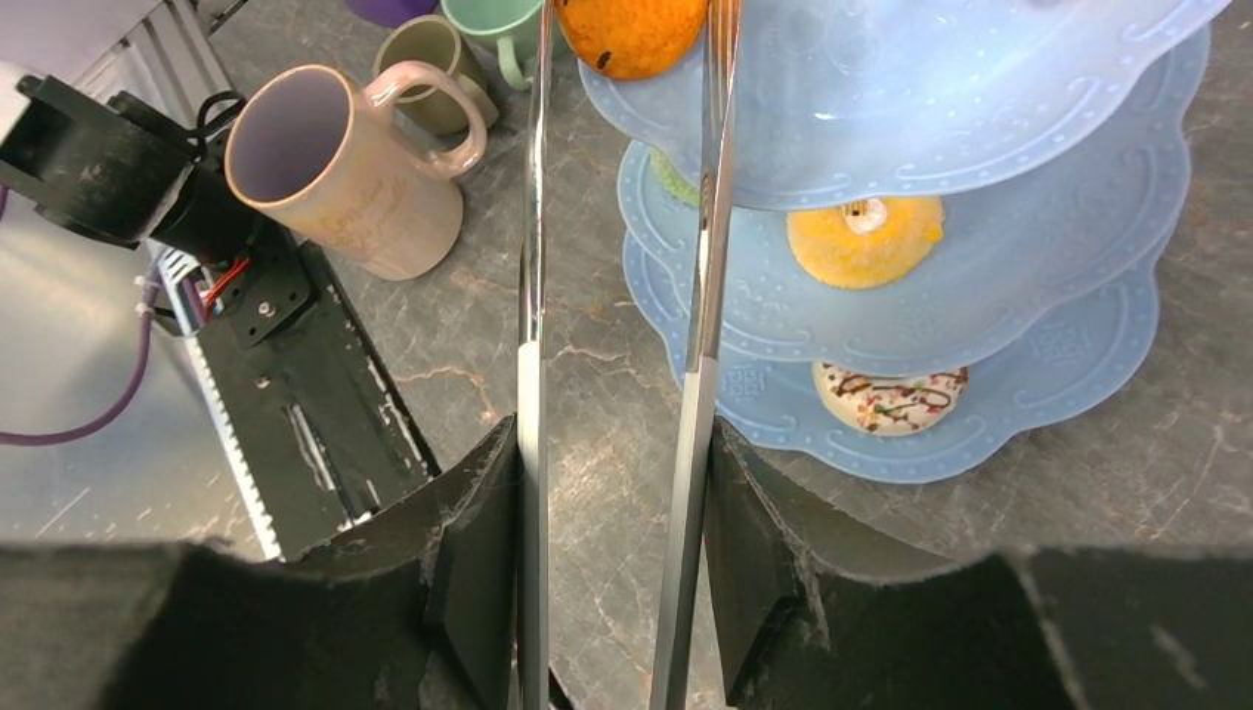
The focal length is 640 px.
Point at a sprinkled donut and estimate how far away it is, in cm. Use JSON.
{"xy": [885, 406], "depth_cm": 28.8}
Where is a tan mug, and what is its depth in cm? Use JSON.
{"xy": [328, 170], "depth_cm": 32.6}
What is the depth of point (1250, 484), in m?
0.271
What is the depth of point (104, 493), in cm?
47.7
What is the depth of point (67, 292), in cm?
55.2
